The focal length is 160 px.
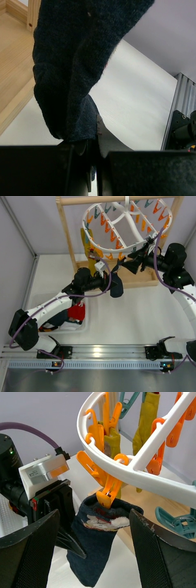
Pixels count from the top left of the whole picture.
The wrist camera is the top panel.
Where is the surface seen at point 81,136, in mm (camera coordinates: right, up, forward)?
(-9, -22, 92)

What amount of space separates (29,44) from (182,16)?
1.700 feet

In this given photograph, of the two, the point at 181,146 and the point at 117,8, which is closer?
the point at 117,8

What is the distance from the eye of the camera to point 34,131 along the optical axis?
35.2 centimetres

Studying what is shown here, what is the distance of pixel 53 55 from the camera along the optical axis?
0.087m

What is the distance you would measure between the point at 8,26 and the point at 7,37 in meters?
0.047

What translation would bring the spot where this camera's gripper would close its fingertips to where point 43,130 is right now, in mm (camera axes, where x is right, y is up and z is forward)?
(-120, -55, 212)

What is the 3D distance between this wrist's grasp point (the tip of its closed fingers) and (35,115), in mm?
264

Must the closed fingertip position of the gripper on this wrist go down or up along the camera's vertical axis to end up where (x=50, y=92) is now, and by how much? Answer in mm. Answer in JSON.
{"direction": "up", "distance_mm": 23}

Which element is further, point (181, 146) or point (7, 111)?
point (181, 146)

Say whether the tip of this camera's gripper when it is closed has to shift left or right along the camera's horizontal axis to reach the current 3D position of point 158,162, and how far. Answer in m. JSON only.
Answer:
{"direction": "right", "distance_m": 0.017}

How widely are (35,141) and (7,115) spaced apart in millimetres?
84

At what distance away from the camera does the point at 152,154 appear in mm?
34

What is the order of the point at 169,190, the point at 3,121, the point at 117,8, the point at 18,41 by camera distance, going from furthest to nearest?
the point at 18,41 → the point at 3,121 → the point at 117,8 → the point at 169,190

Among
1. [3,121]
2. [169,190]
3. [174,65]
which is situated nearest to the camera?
[169,190]

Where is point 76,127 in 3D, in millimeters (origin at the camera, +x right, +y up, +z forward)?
(-12, -16, 89)

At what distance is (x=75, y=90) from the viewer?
0.074 metres

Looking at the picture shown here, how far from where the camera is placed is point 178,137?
0.481 meters

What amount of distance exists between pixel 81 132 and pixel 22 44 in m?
0.433

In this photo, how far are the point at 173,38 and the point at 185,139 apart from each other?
1.265ft

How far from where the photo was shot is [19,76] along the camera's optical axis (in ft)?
1.288

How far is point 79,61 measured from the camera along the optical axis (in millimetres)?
69

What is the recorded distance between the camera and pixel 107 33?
0.200 ft

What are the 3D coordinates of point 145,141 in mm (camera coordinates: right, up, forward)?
(138, -126, 465)

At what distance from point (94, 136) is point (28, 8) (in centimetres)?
45.0

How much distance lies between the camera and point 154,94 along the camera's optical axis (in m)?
0.572

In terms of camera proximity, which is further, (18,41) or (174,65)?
(174,65)
